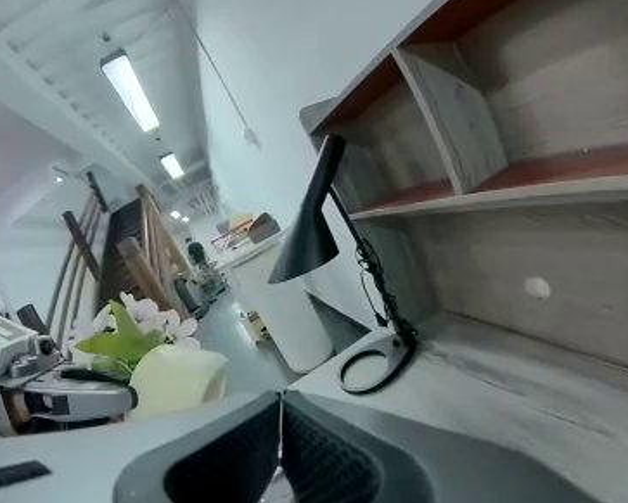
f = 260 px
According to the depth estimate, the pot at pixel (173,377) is 0.20 m from the camera.
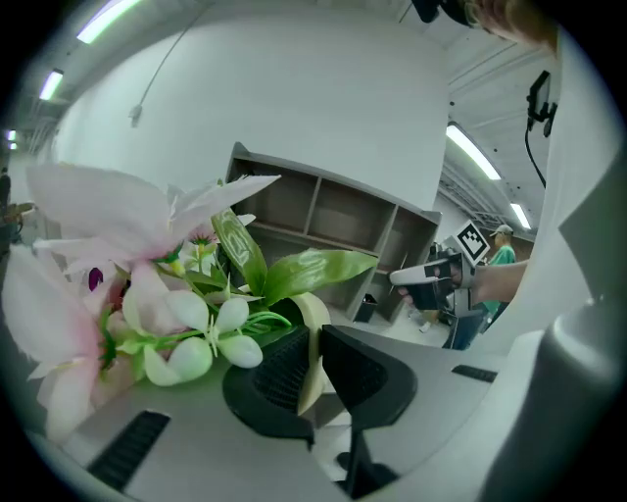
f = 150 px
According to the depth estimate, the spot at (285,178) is 0.57 m from the camera.
